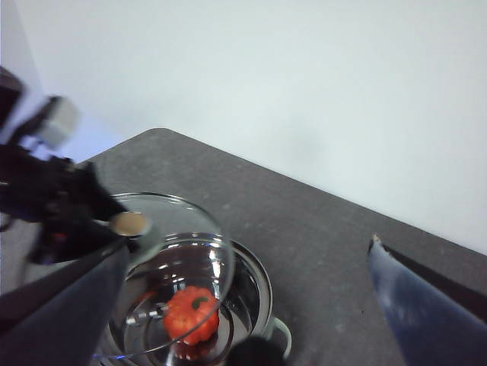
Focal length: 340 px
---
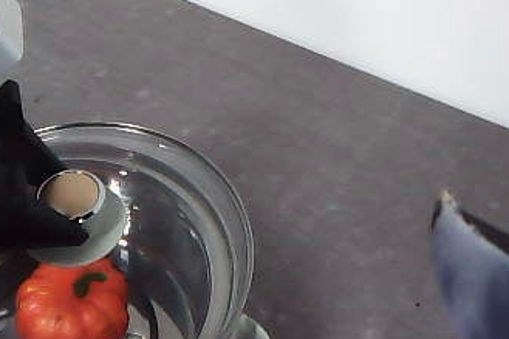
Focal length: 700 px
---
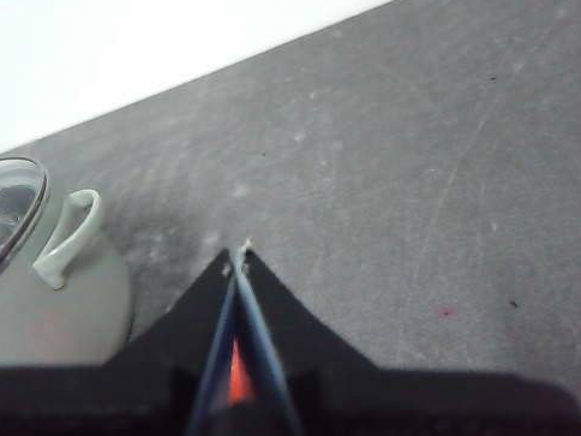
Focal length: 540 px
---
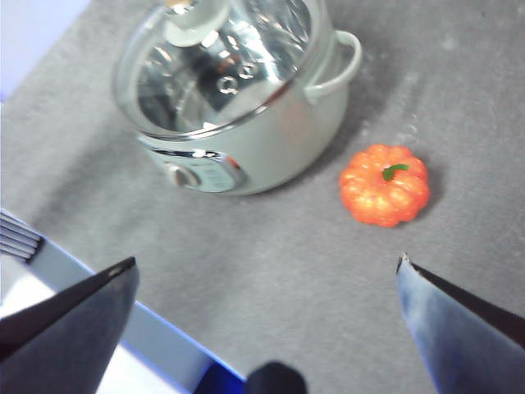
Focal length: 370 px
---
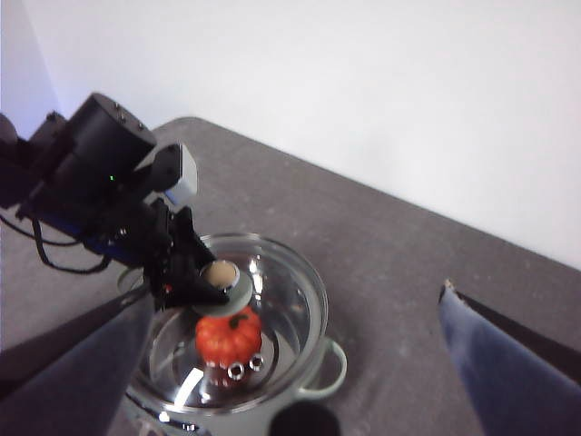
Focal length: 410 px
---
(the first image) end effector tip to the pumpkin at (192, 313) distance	39.6 cm.
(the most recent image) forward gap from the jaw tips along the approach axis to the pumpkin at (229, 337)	29.0 cm.
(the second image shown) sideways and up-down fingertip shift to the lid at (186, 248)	Left: 0.2 cm and down: 24.8 cm.
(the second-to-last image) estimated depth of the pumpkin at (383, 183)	34.1 cm.
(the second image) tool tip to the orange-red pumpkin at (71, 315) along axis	27.8 cm.
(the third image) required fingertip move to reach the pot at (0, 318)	Left: 13.5 cm, down: 12.7 cm and forward: 14.4 cm.
